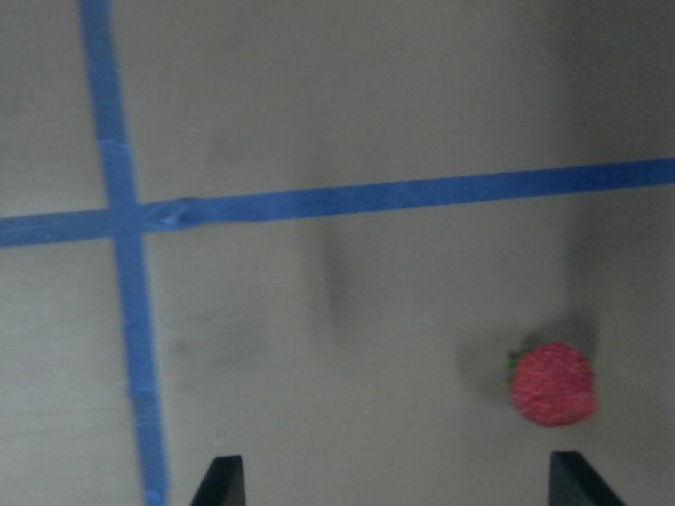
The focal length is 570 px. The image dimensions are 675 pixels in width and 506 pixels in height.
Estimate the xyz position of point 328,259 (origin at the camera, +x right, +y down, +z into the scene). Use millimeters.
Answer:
(-3, 2, 206)

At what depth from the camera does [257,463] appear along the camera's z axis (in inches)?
8.49

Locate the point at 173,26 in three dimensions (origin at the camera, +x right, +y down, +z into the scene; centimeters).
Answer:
(-5.3, -7.3, 18.7)

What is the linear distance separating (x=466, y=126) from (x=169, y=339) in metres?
0.131

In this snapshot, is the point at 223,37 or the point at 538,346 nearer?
the point at 223,37

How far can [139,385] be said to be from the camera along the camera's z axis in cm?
20.5

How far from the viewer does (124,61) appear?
187 mm

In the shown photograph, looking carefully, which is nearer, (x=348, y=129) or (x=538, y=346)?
(x=348, y=129)

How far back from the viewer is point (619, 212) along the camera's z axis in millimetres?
217

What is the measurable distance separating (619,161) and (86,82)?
0.625ft

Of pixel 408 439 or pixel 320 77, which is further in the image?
pixel 408 439

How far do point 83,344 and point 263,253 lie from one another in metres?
0.070

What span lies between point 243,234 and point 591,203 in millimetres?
131

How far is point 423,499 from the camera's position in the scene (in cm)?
22.7

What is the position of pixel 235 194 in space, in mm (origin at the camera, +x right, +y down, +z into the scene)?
(-35, -20, 198)

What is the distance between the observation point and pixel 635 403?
0.763 feet

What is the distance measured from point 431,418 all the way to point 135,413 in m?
0.112

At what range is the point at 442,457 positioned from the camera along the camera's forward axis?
225mm

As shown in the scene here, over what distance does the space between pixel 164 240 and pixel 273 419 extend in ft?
0.254

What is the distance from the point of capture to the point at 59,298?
0.644 ft

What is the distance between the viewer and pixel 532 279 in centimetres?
21.7
